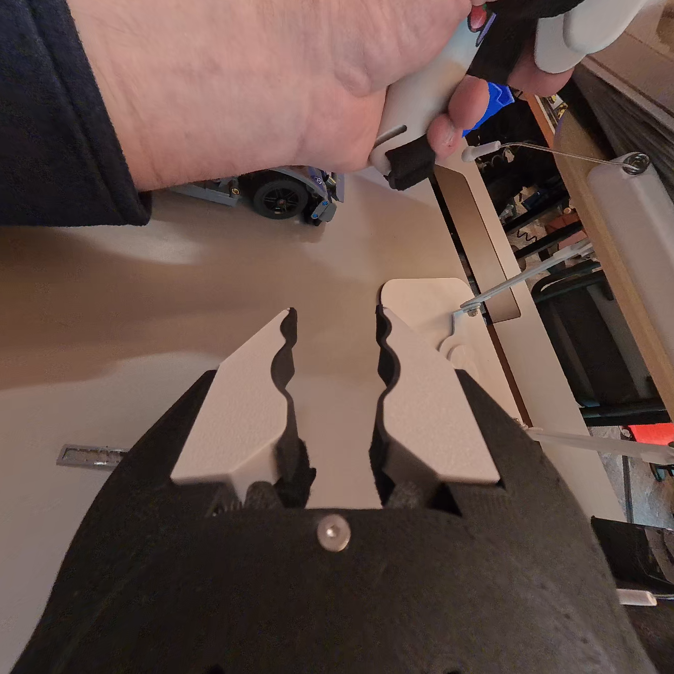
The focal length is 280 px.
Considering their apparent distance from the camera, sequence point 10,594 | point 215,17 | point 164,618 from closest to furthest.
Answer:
1. point 164,618
2. point 215,17
3. point 10,594

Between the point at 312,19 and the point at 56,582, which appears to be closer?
the point at 56,582

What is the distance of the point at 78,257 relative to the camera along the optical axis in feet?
0.515

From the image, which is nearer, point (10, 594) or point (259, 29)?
point (259, 29)

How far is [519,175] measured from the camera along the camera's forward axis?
1.577m

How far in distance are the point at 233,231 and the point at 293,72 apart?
5.26 inches

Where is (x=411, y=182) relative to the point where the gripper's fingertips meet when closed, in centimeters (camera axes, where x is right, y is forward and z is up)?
(4.2, 0.7, 7.2)

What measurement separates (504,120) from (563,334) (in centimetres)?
131.5

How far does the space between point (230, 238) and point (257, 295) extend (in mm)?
47

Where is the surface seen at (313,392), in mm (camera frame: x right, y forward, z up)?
(-18, 210, -42)

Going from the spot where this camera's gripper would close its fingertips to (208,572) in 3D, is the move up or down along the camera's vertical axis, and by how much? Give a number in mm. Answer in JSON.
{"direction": "down", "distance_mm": 52}

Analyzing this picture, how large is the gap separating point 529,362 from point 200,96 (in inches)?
18.16

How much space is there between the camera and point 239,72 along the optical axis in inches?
3.57

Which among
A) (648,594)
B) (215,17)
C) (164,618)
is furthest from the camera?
(648,594)

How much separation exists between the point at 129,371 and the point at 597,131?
1.028ft

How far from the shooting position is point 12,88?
6.8 cm

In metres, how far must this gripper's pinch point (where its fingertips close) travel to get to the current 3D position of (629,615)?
0.462

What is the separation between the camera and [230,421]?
7.4cm

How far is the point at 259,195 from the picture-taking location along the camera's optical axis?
0.683 ft

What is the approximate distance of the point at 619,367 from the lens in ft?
3.081

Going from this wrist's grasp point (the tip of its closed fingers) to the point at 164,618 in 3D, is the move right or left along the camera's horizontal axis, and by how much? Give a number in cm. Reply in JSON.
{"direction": "left", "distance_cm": 2.5}

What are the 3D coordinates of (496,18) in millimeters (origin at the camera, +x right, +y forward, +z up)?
(74, 131, 147)

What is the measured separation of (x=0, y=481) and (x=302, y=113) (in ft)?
0.640

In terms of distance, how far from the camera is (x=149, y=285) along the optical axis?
17.2 cm

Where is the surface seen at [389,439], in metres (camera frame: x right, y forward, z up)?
(0.013, 0.071, -0.026)

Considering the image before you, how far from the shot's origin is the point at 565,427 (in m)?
0.403

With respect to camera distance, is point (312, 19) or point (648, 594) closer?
point (312, 19)
